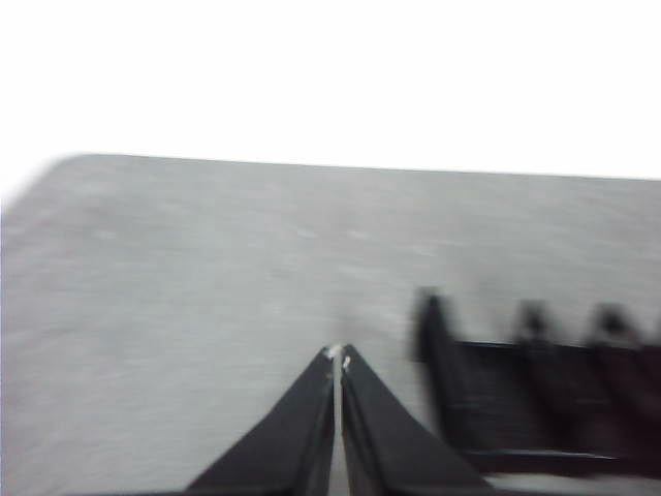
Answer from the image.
<question>Which is further off, the rack at column 537, row 393 or point column 182, row 72?</question>
<answer>I think point column 182, row 72.</answer>
<question>Camera distance of point column 19, row 225? (Unit: inches)</question>
<answer>Its depth is about 21.9 in.</answer>
<question>the depth at point column 113, row 216? (Unit: inches)</question>
<answer>About 23.1 in.</answer>
<question>distance camera point column 506, row 279
(Unit: inches)</question>
<answer>It's roughly 21.1 in from the lens.</answer>
<question>In terms of depth, which comes first from the camera: point column 210, row 453 or point column 57, row 16?</question>
<answer>Point column 210, row 453 is in front.</answer>
<question>Report the depth value at point column 516, row 373. (Unit: inches)</question>
<answer>It's about 16.2 in away.</answer>
